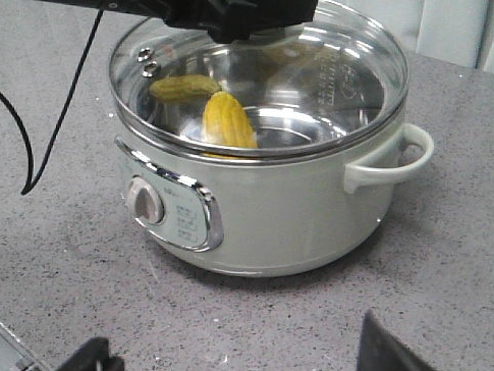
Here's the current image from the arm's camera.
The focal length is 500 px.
### If you guide a person sharing the camera's view toward the round knob by clock directions, with 12 straight ahead, is it closer to 9 o'clock or 3 o'clock? Answer in JSON.
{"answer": "9 o'clock"}

### A scan reads the image's pixels row by row starting from the top. Which does it reach first, the round knob or the corn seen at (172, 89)? Answer in JSON.
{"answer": "the corn"}

